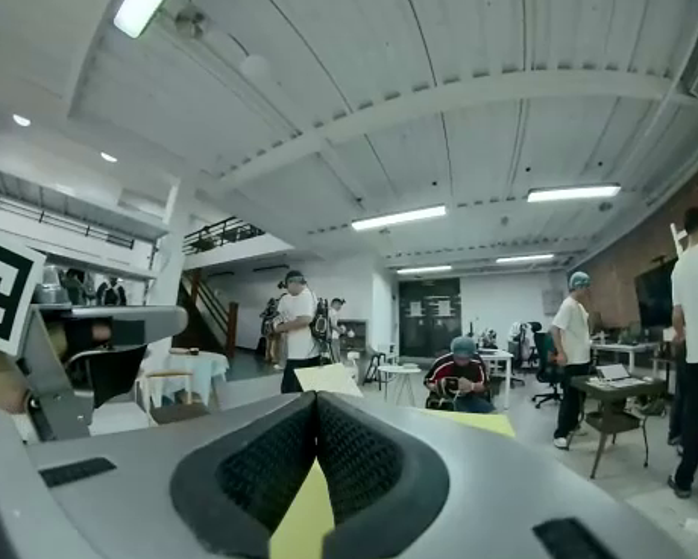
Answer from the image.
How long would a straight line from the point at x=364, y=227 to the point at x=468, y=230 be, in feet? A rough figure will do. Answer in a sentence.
It's about 7 feet.
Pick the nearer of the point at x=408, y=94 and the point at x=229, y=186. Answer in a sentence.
The point at x=408, y=94 is closer.
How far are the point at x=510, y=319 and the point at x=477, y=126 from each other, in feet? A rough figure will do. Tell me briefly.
Just about 15 feet.
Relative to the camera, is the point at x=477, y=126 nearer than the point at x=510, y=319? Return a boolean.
true
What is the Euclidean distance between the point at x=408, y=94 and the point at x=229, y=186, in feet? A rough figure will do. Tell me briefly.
7 feet or so.
